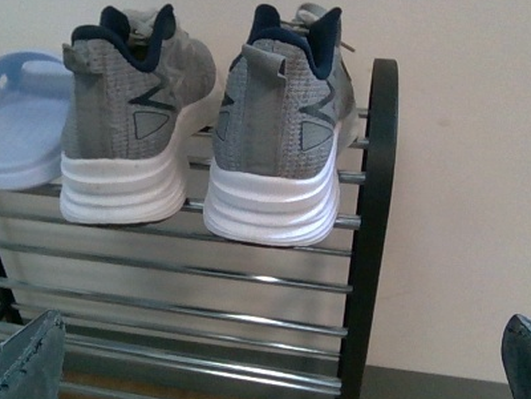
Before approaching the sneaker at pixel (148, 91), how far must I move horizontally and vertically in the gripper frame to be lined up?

The gripper should go 6.6 centimetres left and 3.1 centimetres down.

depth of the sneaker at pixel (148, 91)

Depth: 32.7 centimetres.

